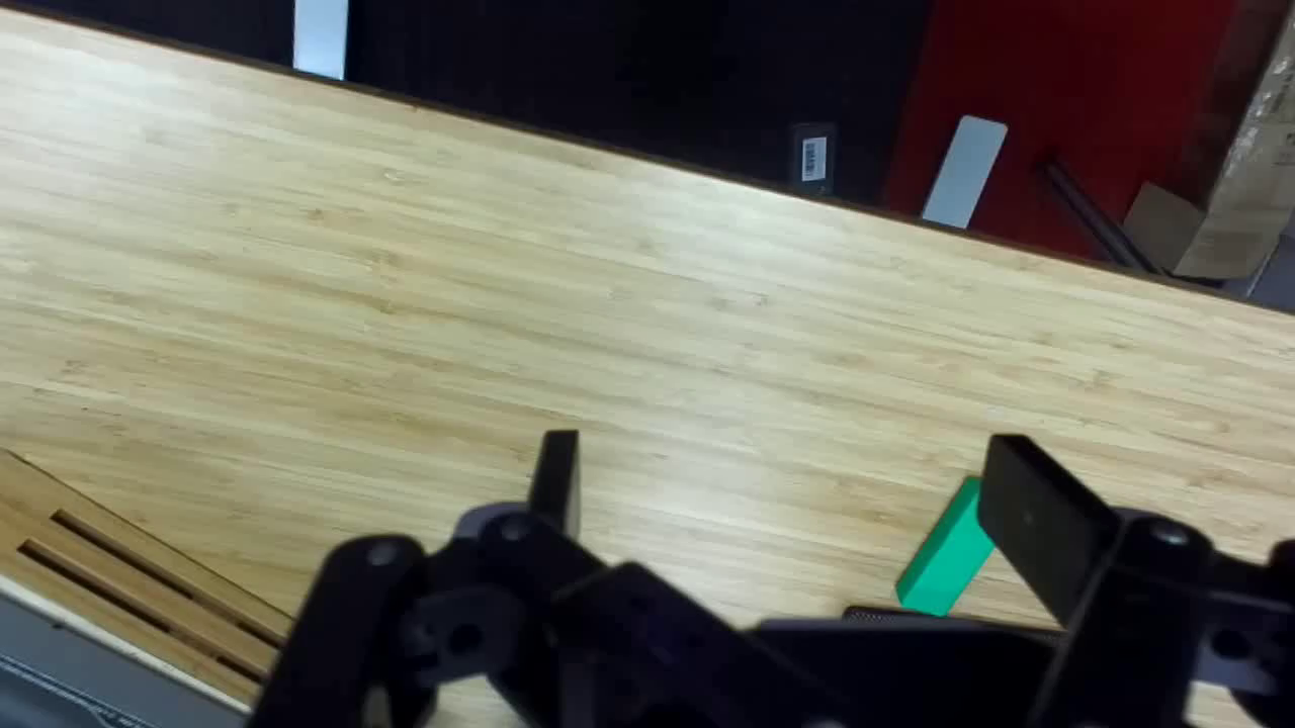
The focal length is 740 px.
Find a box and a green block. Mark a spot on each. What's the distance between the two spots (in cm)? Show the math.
Box: pixel (1207, 229), depth ≈ 121.5 cm
Green block: pixel (955, 552), depth ≈ 42.5 cm
Gap in the image plane ≈ 81.2 cm
Depth gap = 121.5 − 42.5 = 79.0 cm
Distance = √(gap in the image plane² + depth gap²) = √(81.2² + 79.0²) = 113.3 cm
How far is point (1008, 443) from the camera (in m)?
0.15
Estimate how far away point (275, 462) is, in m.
0.43
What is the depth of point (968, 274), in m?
0.37
